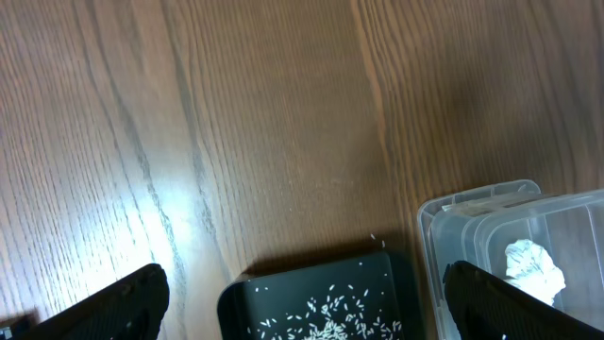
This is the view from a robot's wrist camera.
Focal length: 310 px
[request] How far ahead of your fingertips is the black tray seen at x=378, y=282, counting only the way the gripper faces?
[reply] 17.1 cm
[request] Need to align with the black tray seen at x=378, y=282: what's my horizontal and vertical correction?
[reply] Right by 8.0 cm, down by 18.0 cm
